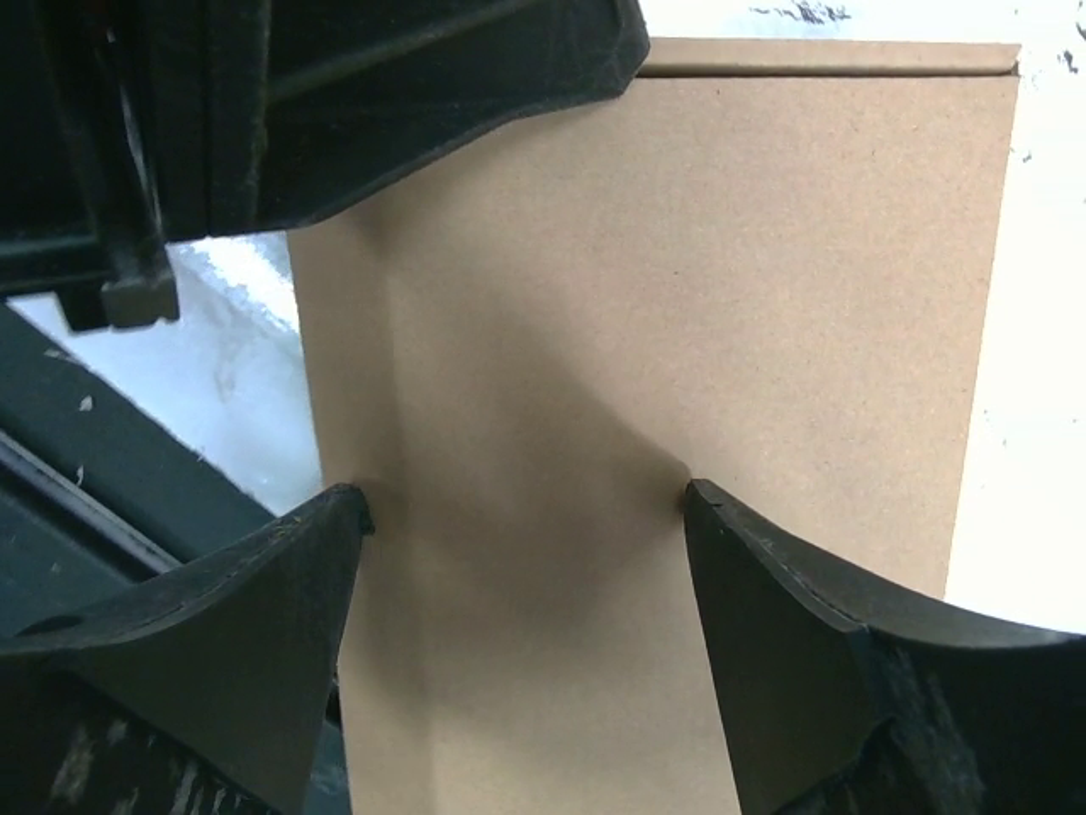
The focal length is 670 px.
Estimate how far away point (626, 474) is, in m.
0.151
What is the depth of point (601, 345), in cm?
14.2
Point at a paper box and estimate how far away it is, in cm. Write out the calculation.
Location: (715, 275)
Edges: (318, 427), (966, 427)
Apparent size = 966 − 318 = 648 px
Actual size ≈ 14.8 cm
Distance from the camera = focal length × actual size / apparent size = 670 × 14.8 / 648 = 15.3 cm
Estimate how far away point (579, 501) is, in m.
0.152
